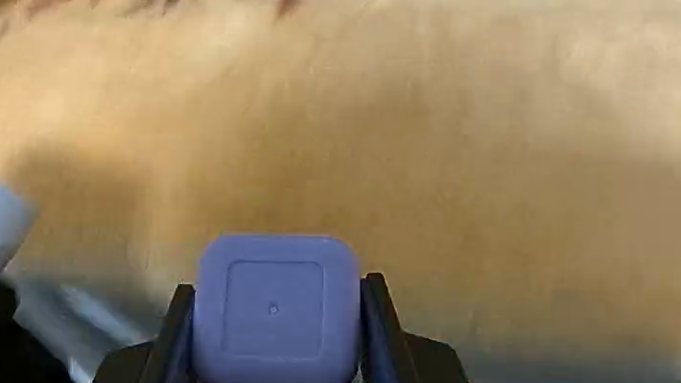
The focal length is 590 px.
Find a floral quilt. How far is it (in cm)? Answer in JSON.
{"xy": [608, 67], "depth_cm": 21.9}
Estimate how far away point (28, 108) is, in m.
0.31
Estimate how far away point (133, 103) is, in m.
0.28
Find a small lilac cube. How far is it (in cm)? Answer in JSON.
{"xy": [277, 301], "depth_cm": 10.6}
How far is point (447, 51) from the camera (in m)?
0.25
